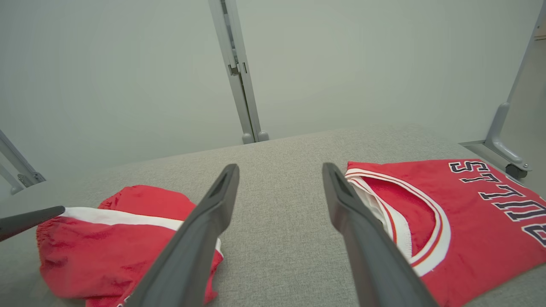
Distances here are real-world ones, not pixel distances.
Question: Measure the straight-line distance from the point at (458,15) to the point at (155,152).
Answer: ~1200 mm

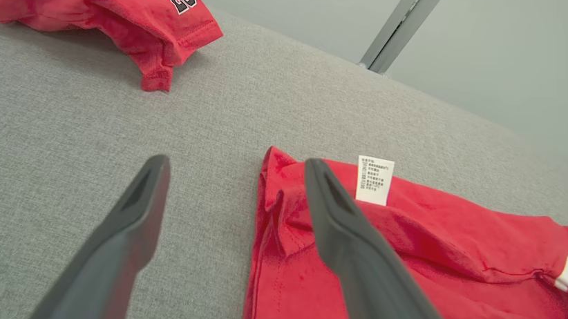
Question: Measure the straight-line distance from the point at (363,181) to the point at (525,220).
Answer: ~217 mm

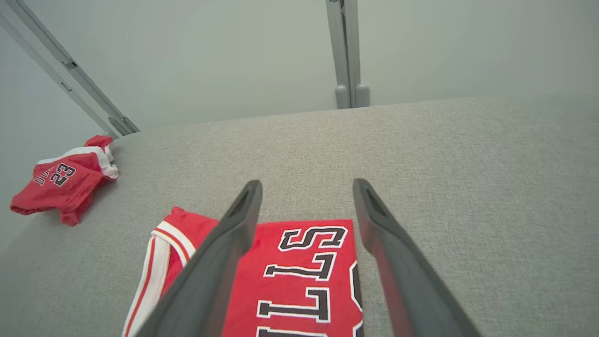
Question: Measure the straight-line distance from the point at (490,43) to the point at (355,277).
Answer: ~685 mm

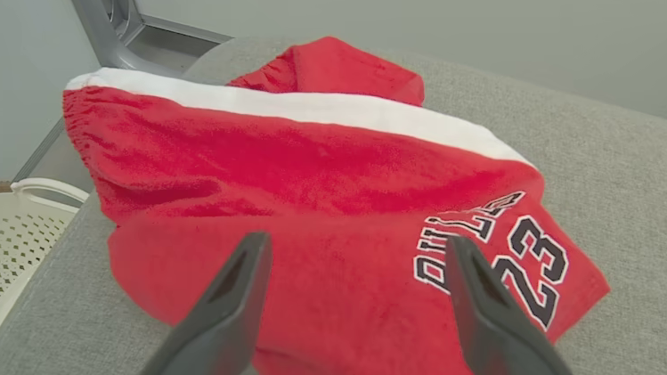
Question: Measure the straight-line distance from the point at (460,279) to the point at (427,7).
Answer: ~644 mm

